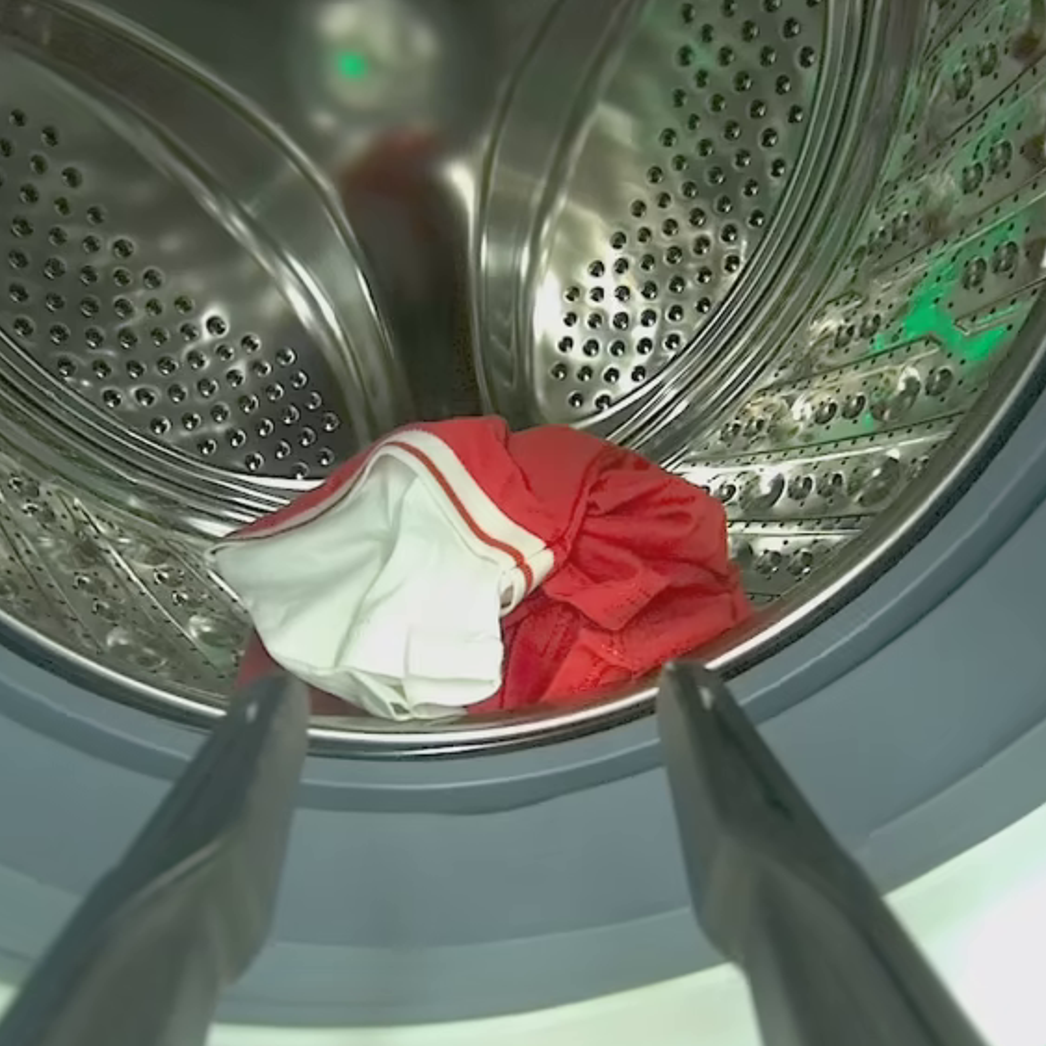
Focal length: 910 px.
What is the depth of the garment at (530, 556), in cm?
29.0
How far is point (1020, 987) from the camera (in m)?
0.229
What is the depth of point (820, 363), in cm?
43.9
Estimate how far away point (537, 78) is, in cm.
39.7
